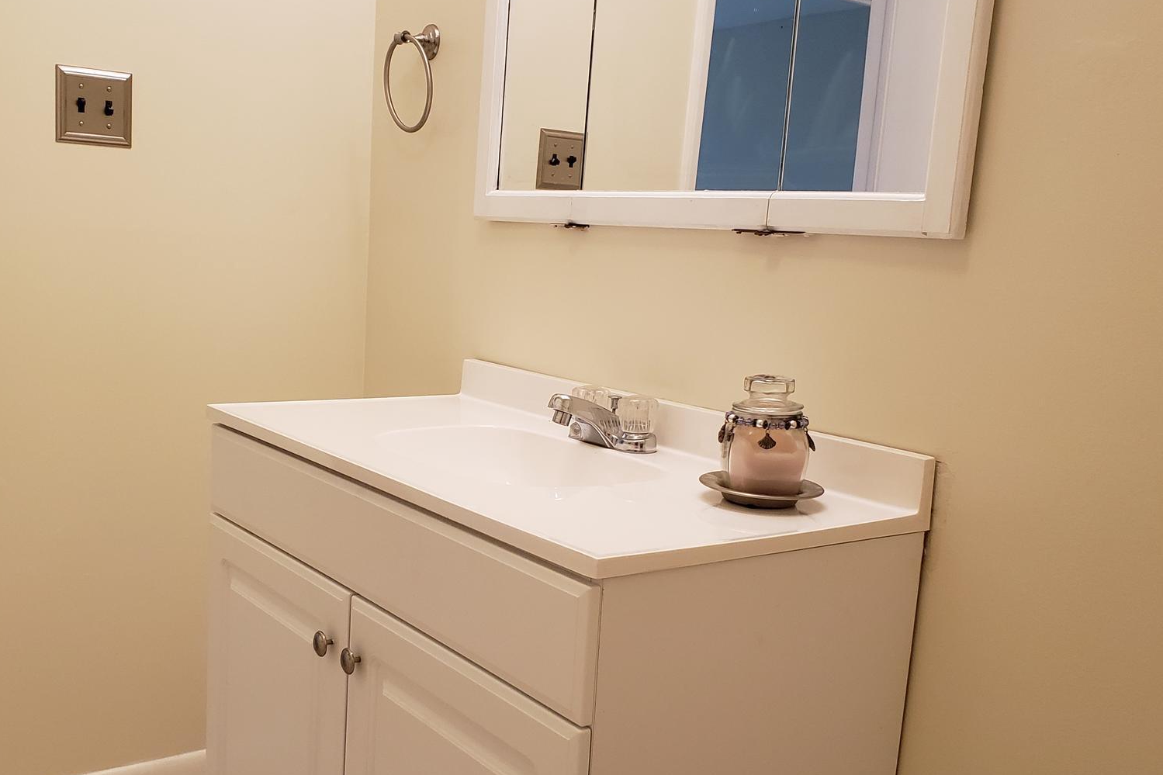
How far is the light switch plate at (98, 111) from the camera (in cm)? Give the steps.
Edge pixels: (93, 69), (93, 144)
Actual size ≈ 12.6 cm
Size in pixels = 144 − 69 = 75 px
Focal length ≈ 1190 px
Depth = focal length × actual size / size in pixels = 1190 × 12.6 / 75 = 199.9 cm
